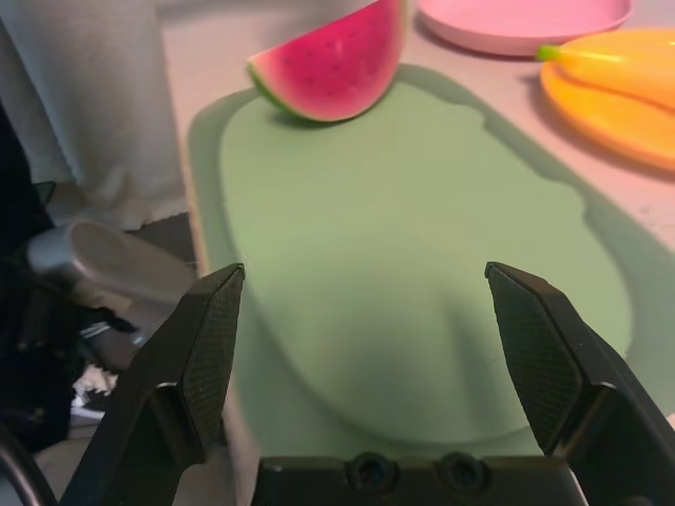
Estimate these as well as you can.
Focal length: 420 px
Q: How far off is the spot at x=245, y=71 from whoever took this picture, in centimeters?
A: ~35 cm
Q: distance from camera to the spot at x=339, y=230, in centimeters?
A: ~21 cm
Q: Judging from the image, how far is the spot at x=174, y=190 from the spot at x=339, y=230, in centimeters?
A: ~97 cm
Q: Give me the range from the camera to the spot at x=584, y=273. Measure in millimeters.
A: ~185 mm
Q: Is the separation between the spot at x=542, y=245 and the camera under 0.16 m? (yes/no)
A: No
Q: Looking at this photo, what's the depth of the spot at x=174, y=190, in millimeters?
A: ~1079 mm
